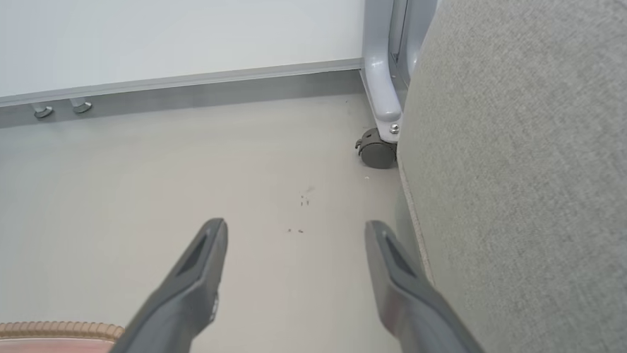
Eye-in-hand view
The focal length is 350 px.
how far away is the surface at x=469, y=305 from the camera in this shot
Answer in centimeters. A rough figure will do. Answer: approx. 21 centimeters
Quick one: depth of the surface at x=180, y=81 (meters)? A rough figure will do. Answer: approx. 0.62 meters
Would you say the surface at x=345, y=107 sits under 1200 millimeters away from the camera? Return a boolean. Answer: true
